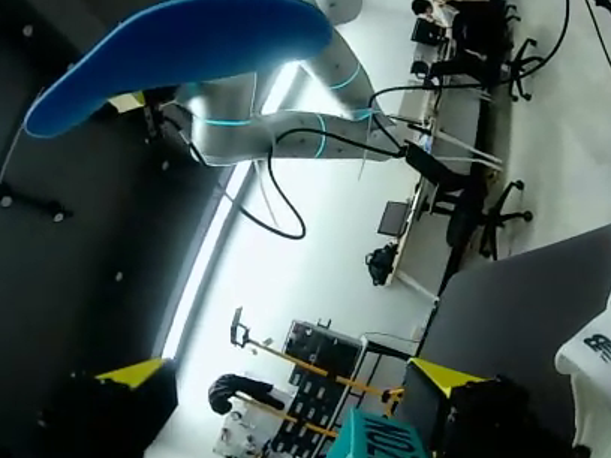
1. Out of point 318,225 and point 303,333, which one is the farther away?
Point 318,225
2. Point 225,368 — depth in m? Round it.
Approx. 3.2 m
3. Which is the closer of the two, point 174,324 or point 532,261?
Point 532,261
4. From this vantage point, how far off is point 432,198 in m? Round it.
Approx. 2.3 m
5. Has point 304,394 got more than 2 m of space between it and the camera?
Yes
